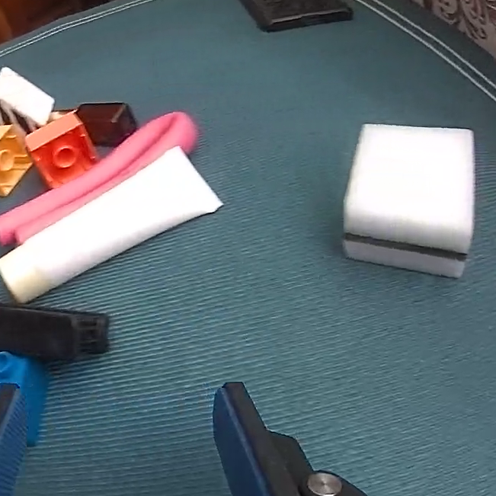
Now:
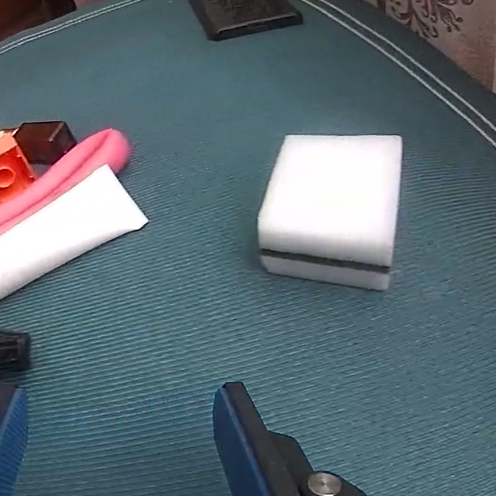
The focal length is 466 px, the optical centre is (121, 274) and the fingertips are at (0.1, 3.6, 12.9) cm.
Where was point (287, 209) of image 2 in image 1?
[371, 194]
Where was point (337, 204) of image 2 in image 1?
[418, 190]
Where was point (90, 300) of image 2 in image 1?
[167, 282]
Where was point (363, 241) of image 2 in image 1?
[443, 228]
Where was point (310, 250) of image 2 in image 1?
[393, 235]
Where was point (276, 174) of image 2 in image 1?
[359, 159]
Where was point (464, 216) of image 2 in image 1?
out of view
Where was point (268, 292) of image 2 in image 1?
[349, 277]
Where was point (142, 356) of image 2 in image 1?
[225, 339]
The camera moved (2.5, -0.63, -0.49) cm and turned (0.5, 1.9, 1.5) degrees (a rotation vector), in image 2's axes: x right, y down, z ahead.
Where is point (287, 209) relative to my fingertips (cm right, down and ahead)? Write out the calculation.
Match in image 1: (371, 194)
Lens distortion: too large to triangulate
Depth by eye ≈ 15.3 cm
Right of the camera ≈ 5.7 cm
Down from the camera ≈ -2.2 cm
From the fingertips = (right, down, depth) - fingertips = (5.7, -2.2, 15.3) - (0.1, 3.6, 12.9) = (5.6, -5.8, 2.4) cm
Would closing now pinch that exact spot? no
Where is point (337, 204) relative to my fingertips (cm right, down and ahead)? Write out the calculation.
Match in image 1: (418, 190)
Lens distortion: too large to triangulate
Depth by eye ≈ 14.7 cm
Right of the camera ≈ 7.4 cm
Down from the camera ≈ -2.4 cm
From the fingertips = (right, down, depth) - fingertips = (7.4, -2.4, 14.7) - (0.1, 3.6, 12.9) = (7.3, -6.0, 1.8) cm
Would closing now pinch that exact spot? no
